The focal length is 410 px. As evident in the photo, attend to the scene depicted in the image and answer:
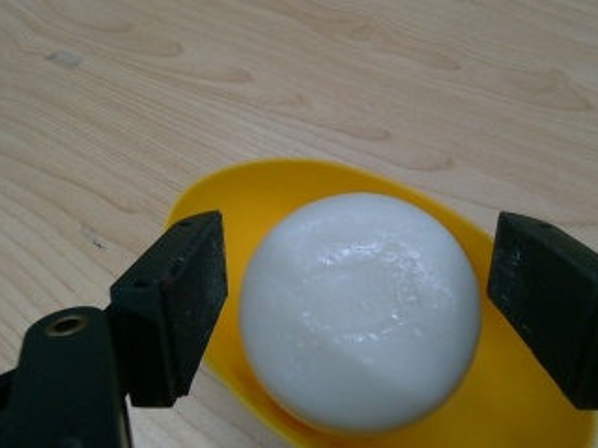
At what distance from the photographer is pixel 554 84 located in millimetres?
198

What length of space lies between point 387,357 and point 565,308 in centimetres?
4.0

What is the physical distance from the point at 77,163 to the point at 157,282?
17.3cm

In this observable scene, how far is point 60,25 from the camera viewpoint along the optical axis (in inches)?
10.29

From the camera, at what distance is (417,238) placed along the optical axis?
10.6 cm

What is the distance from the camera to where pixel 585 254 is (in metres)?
0.074

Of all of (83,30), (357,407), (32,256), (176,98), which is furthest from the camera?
(83,30)

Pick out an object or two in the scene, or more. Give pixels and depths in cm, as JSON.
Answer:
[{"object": "shallow yellow dish", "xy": [238, 200], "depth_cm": 13.7}, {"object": "white ball", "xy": [359, 308], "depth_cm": 10.0}]

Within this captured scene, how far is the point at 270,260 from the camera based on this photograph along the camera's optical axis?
106 mm

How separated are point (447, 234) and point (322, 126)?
11.9 cm

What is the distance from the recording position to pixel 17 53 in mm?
255

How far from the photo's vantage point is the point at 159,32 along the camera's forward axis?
0.248 meters

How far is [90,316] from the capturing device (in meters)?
0.069

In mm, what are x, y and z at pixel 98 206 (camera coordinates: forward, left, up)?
(200, 96, 9)

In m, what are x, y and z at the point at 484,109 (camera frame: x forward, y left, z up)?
(0.196, -0.093, 0.057)

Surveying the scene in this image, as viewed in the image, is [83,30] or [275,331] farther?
[83,30]

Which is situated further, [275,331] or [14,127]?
[14,127]

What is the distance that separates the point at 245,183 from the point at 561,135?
15.4cm
